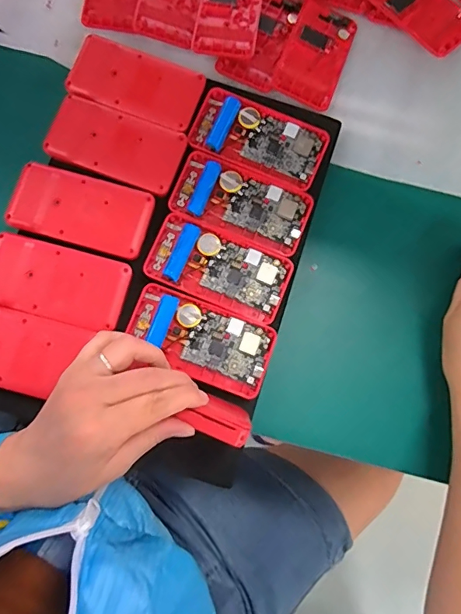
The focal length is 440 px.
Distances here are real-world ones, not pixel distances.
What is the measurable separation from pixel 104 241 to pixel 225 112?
164 millimetres

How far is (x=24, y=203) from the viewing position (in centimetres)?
37.5

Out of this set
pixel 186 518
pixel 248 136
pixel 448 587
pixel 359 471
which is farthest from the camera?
pixel 359 471

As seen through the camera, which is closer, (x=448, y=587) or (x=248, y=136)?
(x=448, y=587)

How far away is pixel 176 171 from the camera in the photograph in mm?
392

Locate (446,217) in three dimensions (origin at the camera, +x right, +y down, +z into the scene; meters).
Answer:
(0.203, -0.085, 0.416)

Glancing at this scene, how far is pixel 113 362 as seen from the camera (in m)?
0.31

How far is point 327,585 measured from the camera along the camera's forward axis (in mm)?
1055

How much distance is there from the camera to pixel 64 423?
284 millimetres

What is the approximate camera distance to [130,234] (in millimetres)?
382

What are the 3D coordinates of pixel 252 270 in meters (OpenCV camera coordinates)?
(0.019, -0.033, 0.391)

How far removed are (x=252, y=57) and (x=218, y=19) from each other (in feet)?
0.18

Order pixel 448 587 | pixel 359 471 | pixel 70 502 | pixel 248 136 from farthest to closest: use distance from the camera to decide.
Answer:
pixel 359 471
pixel 248 136
pixel 448 587
pixel 70 502

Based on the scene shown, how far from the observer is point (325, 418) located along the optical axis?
41.6cm

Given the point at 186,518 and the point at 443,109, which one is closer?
the point at 443,109

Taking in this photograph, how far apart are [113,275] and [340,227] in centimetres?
21.7

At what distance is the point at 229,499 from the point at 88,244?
349 millimetres

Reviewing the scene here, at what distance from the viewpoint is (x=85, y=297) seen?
0.37 metres

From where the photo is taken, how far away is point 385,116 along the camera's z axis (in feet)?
1.40

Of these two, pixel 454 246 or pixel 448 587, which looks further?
pixel 454 246

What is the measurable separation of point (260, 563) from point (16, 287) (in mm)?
396

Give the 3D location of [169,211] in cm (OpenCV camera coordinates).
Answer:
(-5.5, -8.7, 39.0)

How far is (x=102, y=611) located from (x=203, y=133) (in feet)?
1.18
